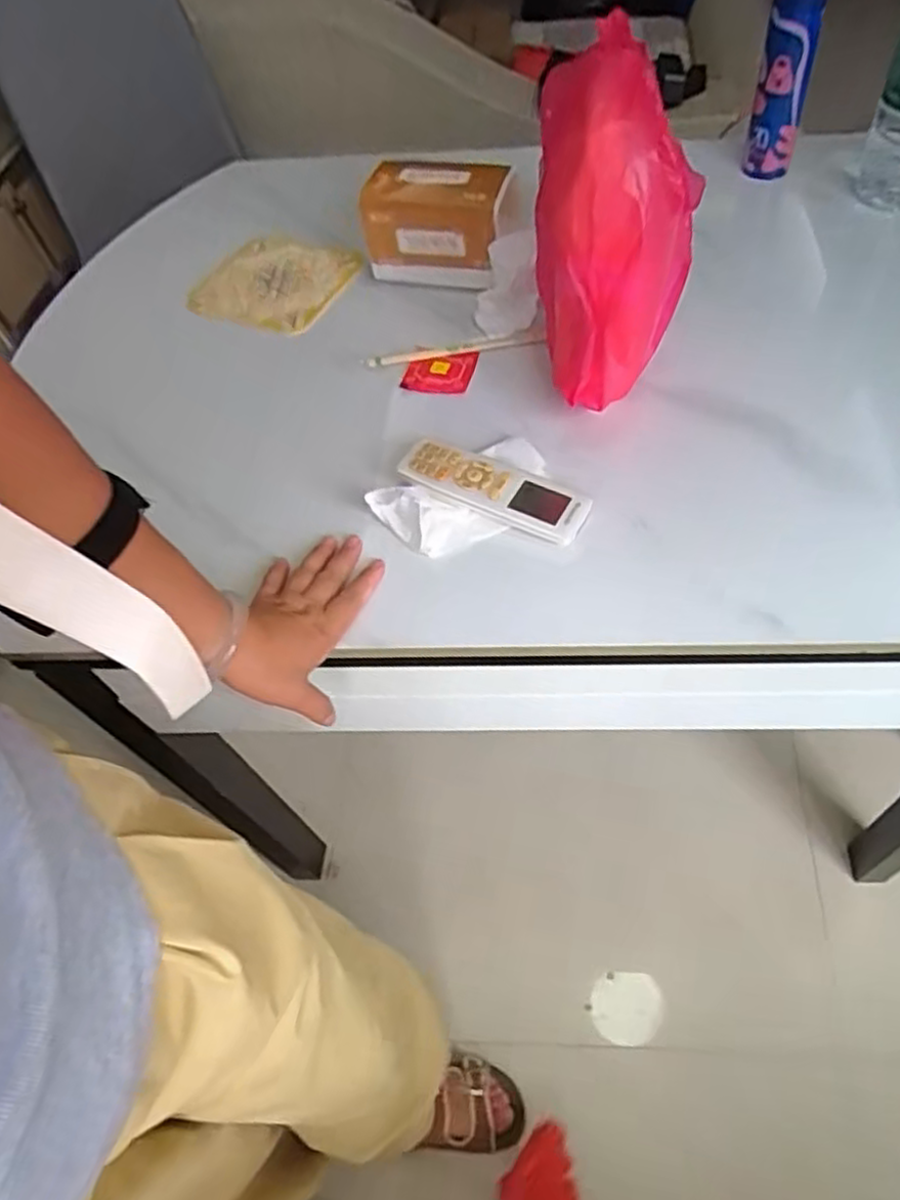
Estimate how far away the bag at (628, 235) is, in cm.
58.2
